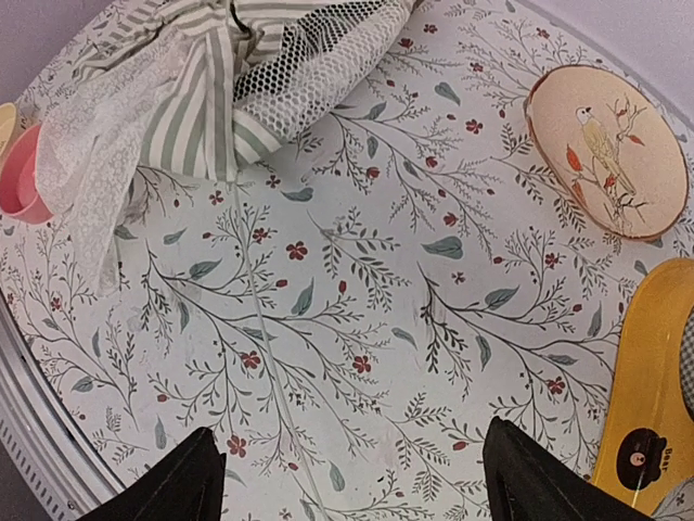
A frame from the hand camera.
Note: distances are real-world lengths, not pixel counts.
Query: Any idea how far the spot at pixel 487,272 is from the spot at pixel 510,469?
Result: 22.3cm
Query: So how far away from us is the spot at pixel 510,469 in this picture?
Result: 8.0cm
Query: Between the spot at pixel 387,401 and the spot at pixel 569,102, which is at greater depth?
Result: The spot at pixel 569,102
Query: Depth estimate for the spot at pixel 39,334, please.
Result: 29.6cm
